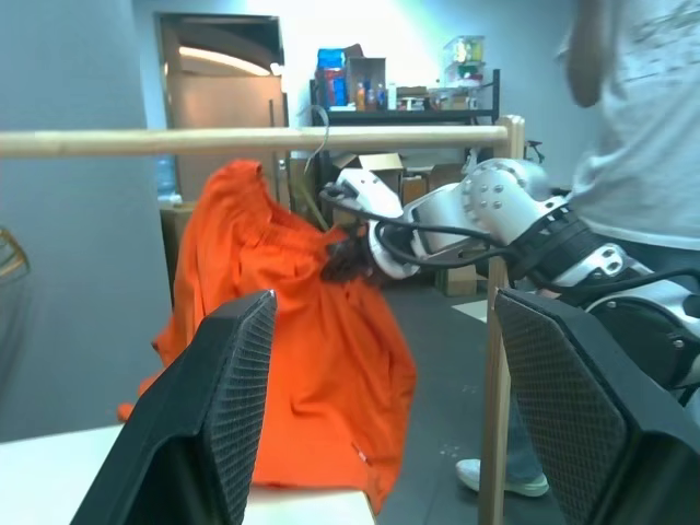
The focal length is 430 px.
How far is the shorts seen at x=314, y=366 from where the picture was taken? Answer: 44.5 centimetres.
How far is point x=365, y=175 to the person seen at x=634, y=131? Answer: 62.4 centimetres.
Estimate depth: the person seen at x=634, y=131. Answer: 78.0 centimetres.
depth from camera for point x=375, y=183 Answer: 43.1 centimetres.
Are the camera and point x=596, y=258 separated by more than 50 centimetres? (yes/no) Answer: No.
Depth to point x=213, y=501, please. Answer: 6.5 centimetres.
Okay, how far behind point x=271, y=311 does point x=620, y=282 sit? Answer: 18.3 centimetres.
